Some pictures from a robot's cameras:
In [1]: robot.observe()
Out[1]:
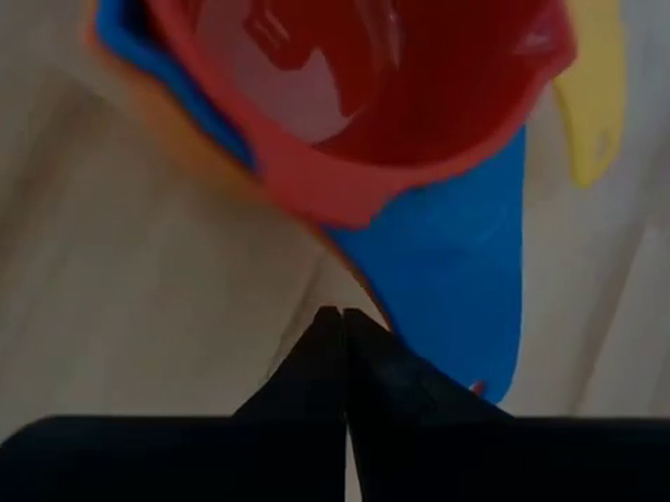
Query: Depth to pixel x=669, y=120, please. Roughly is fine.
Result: about 8 inches
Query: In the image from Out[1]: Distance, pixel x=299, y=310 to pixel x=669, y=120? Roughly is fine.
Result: about 8 inches
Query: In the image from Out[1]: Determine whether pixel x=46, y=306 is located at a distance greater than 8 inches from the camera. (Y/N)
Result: N
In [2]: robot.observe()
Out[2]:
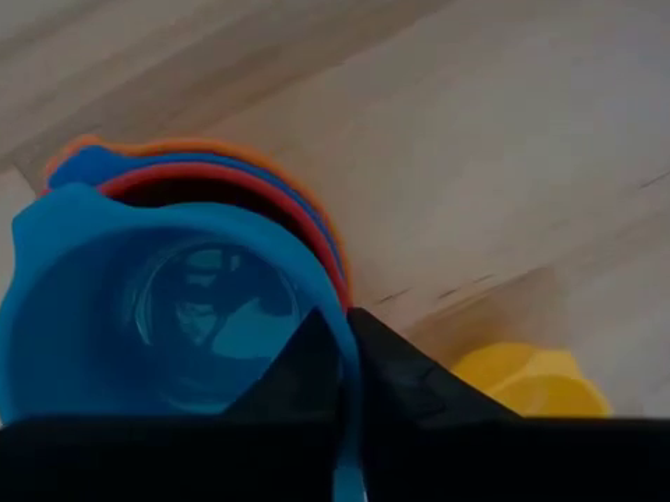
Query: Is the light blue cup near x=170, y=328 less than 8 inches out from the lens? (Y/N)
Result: Y
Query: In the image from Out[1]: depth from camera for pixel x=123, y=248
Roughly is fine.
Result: about 4 inches
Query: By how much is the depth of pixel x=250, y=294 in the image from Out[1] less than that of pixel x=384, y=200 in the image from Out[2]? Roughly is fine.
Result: 2 inches
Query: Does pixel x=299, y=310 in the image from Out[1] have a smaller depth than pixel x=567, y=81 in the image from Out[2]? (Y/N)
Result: Y
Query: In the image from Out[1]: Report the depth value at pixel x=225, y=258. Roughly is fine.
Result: about 5 inches
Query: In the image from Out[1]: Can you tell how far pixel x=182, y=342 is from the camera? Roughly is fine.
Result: about 5 inches
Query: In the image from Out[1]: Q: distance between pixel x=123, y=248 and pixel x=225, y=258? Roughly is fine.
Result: about 1 inch
